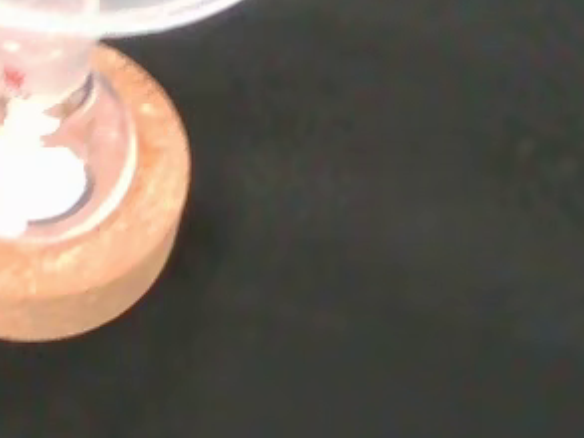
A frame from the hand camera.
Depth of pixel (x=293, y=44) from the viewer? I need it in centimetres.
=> 37.3 centimetres
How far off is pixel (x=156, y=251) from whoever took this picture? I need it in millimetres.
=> 303 millimetres
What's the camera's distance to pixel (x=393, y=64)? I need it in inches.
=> 14.9 inches
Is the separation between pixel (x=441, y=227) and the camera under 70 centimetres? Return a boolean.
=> True
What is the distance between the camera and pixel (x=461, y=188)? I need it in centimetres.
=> 36.2 centimetres
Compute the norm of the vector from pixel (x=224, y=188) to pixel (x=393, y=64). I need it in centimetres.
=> 7.2 centimetres
